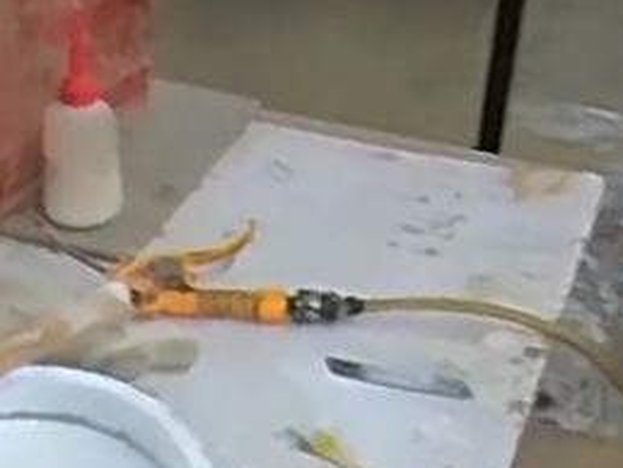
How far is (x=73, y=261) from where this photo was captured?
101.0 cm

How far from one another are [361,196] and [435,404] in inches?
10.92

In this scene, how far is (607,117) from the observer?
2613 millimetres

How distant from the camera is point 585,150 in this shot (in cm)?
265.4

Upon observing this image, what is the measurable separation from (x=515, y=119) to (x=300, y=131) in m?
1.432

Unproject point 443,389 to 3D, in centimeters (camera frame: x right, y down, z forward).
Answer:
(9.0, 10.7, 93.4)

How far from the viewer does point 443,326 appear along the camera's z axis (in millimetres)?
975

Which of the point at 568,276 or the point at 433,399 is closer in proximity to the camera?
the point at 433,399

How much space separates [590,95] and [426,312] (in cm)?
169.4

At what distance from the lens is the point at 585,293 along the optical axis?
2.091 meters

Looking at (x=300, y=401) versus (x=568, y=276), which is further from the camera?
(x=568, y=276)

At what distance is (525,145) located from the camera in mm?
2693

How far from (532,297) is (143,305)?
29.0 centimetres

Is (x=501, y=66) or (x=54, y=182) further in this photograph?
(x=501, y=66)

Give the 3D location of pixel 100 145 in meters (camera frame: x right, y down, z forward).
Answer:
(-0.164, -0.068, 1.041)

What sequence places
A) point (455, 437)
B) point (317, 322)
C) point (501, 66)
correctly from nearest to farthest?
point (455, 437) < point (317, 322) < point (501, 66)

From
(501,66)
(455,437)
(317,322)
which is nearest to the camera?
(455,437)

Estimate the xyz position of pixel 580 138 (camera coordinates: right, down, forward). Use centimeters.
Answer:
(51.9, -18.5, 264.7)

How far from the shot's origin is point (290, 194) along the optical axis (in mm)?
1143

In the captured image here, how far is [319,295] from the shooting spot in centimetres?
99.0

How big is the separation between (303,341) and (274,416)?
0.089 m

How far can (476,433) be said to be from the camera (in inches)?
35.15

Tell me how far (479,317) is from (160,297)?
0.754 ft
